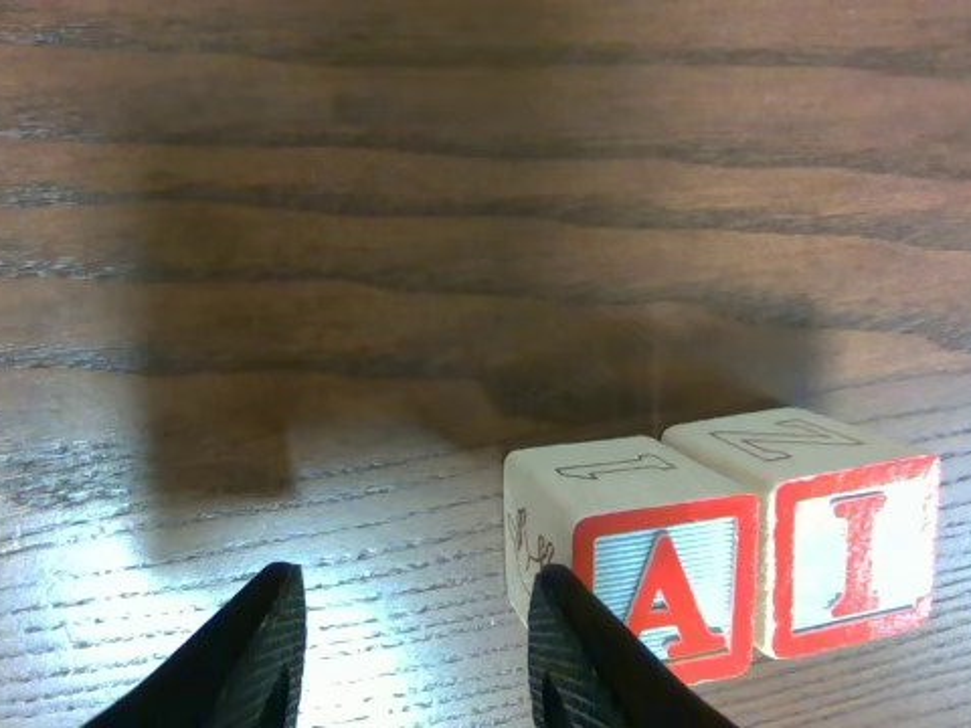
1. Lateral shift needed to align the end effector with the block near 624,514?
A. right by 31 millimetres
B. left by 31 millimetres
A
